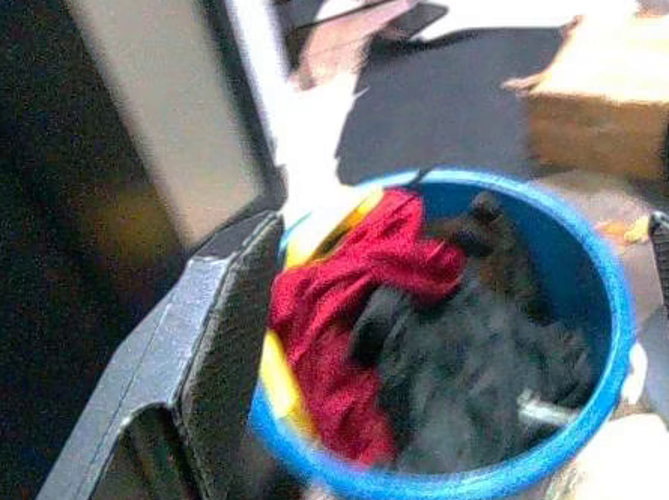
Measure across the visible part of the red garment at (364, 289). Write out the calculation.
Actual size ≈ 20.4 cm
Endpoints: (314, 423), (401, 190)
Size in the image = √((401 − 314)² + (423 − 190)²) = 249 px
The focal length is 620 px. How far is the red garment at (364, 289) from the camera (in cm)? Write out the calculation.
Distance from the camera = focal length × actual size / size in the image = 620 × 20.4 / 249 = 50.8 cm
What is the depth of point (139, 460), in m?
0.067
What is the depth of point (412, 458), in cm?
47.7
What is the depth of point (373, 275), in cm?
48.6
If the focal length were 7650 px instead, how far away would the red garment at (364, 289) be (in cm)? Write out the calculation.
Distance from the camera = focal length × actual size / size in the image = 7650 × 20.4 / 249 = 626.7 cm
